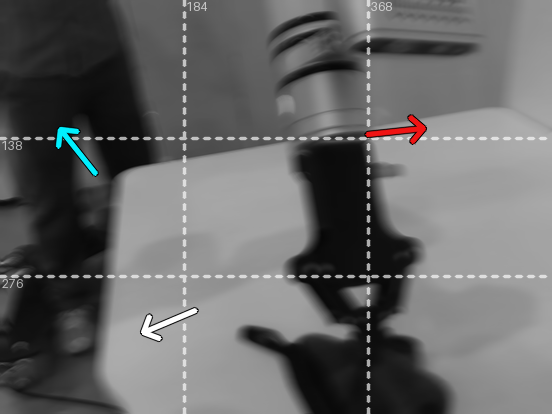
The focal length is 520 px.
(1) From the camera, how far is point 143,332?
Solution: Roughly 443 mm
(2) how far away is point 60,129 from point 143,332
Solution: Roughly 898 mm
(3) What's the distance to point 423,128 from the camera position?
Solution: Roughly 753 mm
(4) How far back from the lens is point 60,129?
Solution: Roughly 1202 mm
